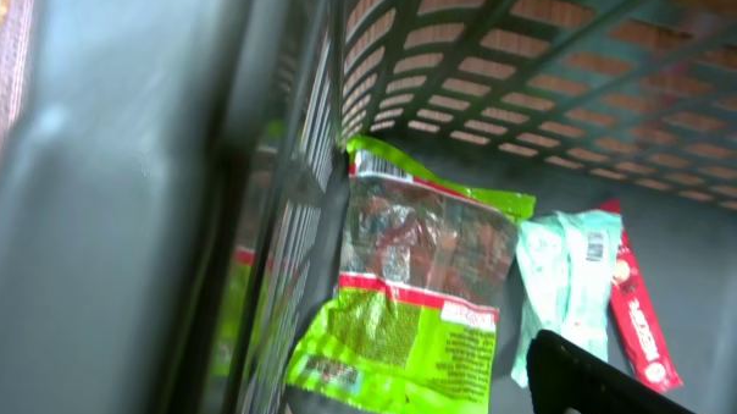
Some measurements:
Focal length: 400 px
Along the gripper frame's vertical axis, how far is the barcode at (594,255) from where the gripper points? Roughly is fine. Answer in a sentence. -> It's 8 cm down.
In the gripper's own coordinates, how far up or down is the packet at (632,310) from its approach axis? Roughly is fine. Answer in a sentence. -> Shift 13 cm down.
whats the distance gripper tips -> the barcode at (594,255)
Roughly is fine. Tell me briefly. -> approx 26 cm
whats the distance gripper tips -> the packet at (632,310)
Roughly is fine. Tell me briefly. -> approx 30 cm
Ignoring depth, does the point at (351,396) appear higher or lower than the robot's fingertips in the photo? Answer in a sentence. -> In the photo, the point at (351,396) appears lower than the robot's fingertips.
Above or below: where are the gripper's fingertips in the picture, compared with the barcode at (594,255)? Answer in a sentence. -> In the picture, the gripper's fingertips are below the barcode at (594,255).
